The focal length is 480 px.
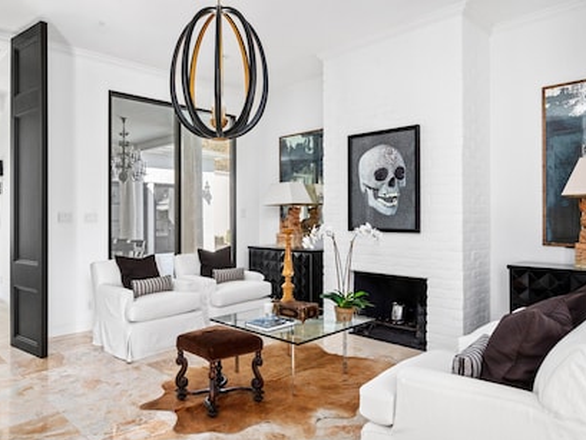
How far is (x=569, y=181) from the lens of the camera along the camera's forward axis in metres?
3.74

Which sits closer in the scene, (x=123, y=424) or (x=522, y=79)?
(x=123, y=424)

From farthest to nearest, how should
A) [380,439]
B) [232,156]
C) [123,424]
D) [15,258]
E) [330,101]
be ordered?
[232,156] → [330,101] → [15,258] → [123,424] → [380,439]

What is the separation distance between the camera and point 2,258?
641 cm

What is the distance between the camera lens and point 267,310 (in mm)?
3779

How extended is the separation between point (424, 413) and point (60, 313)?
4016 mm

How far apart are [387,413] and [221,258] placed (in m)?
3.29

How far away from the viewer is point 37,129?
13.2ft

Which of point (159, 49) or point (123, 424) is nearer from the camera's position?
point (123, 424)

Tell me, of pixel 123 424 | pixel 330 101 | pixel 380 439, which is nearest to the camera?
pixel 380 439

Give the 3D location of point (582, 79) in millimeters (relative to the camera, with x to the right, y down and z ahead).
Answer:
(2332, -1139, 4018)

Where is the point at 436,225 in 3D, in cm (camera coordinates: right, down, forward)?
(126, 5, 433)

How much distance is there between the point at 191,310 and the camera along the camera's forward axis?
14.6ft

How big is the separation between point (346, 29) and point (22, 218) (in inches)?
139

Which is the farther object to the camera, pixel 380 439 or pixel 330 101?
pixel 330 101

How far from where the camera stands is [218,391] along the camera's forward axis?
306cm

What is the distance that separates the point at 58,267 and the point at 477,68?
4.45m

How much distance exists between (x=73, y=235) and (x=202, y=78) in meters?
2.49

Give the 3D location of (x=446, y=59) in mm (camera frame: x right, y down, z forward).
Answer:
(1323, -1398, 4227)

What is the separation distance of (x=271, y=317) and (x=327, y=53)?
2944mm

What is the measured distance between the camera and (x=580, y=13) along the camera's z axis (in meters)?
4.04

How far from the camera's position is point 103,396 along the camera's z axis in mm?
3145

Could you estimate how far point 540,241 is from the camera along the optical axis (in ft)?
13.9
